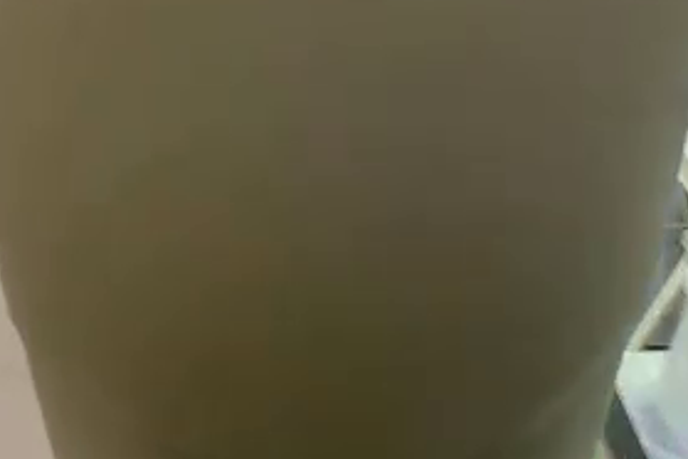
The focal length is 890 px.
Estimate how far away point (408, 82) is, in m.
0.058
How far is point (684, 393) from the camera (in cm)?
75.3
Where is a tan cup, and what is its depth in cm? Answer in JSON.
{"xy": [329, 132], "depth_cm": 5.9}
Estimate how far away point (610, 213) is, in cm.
7.0
